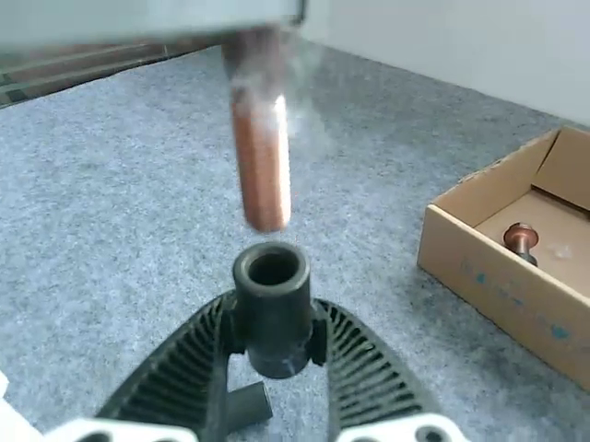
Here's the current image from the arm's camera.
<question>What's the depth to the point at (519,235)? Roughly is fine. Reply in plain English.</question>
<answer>Judging by eye, the point at (519,235) is 273 mm from the camera.</answer>
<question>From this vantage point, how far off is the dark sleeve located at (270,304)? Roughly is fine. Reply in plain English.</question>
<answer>The image puts the dark sleeve located at (270,304) at a depth of 97 mm.</answer>
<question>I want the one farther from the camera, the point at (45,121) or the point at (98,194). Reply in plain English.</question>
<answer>Between the point at (45,121) and the point at (98,194), the one lying at greater depth is the point at (45,121).</answer>
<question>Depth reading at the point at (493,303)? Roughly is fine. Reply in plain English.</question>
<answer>Seen from the camera, the point at (493,303) lies at a depth of 236 mm.</answer>
